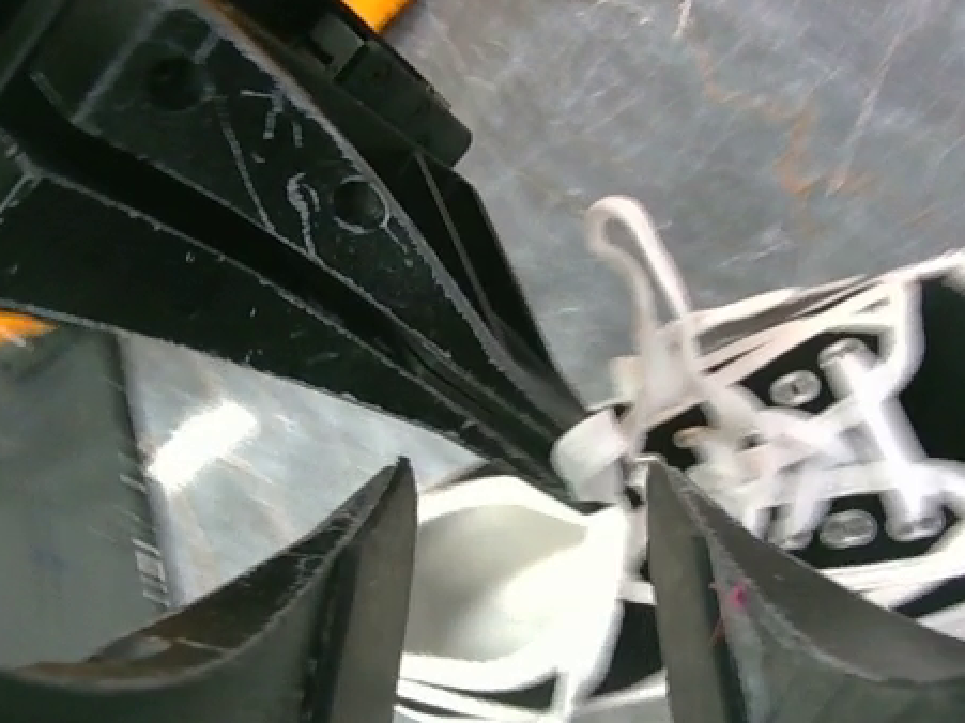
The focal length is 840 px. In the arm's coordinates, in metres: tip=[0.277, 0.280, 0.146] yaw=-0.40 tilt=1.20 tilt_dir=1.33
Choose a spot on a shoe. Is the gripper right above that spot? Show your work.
Shoe: at (529, 608)
Spot straight below the gripper: (574, 507)
Error right in the picture ≈ -0.043 m
Error up in the picture ≈ -0.017 m
Picture right, in the arm's axes = (cos(yaw), sin(yaw)) = (cos(-0.40), sin(-0.40)) = (0.921, -0.389)
Picture up, in the arm's axes = (-sin(yaw), cos(yaw)) = (0.389, 0.921)
Move = error right × picture right + error up × picture up = -0.043 × (0.921, -0.389) + (-0.017) × (0.389, 0.921) = (-0.046, 0.001) m
Goal = tip + move = (0.277, 0.280) + (-0.046, 0.001) = (0.231, 0.281) m
Distance to move = √((-0.046)² + 0.001²) = 0.046 m
Lined up (within 0.02 m)? 0.046 ≥ 0.02, so no
